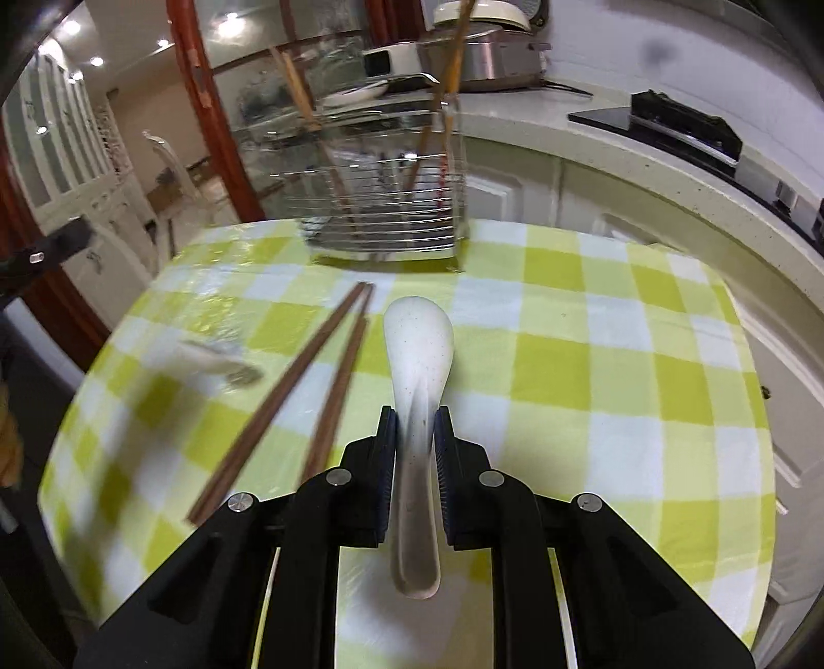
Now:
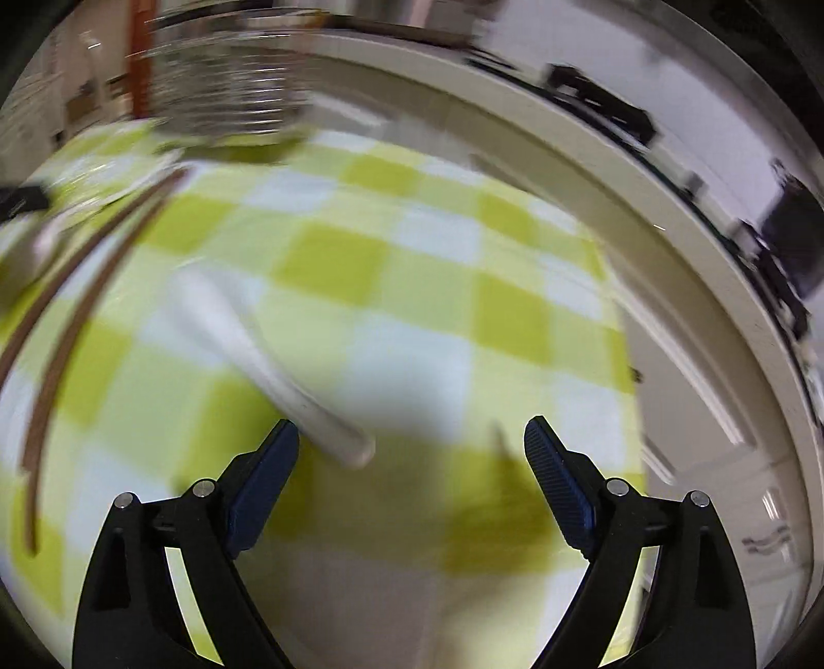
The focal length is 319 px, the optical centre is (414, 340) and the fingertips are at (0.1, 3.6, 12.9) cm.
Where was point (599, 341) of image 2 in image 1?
[742, 387]
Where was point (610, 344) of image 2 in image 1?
[749, 387]
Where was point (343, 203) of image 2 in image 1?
[537, 309]
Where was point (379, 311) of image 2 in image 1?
[599, 410]
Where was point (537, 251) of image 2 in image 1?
[688, 316]
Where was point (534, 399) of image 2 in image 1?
[705, 452]
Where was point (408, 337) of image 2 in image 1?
[622, 426]
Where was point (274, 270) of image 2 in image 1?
[512, 390]
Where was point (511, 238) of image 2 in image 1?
[666, 309]
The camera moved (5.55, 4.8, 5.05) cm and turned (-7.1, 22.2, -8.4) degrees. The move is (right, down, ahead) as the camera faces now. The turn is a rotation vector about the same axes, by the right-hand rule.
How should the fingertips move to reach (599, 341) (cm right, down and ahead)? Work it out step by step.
Same point in image 1: (742, 387)
Lens distortion: too large to triangulate
Estimated depth ≈ 20.1 cm
Right of the camera ≈ 13.3 cm
Down from the camera ≈ 0.1 cm
Offset = (right, down, depth) - fingertips = (13.3, 0.1, 20.1) - (0.1, 3.6, 12.9) = (13.2, -3.5, 7.2) cm
Would closing now pinch that exact spot? no
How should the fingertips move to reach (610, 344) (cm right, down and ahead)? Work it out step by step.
Same point in image 1: (749, 387)
Lens distortion: too large to triangulate
Estimated depth ≈ 20.4 cm
Right of the camera ≈ 14.5 cm
Down from the camera ≈ 0.3 cm
Offset = (right, down, depth) - fingertips = (14.5, 0.3, 20.4) - (0.1, 3.6, 12.9) = (14.4, -3.3, 7.5) cm
Would closing now pinch that exact spot? no
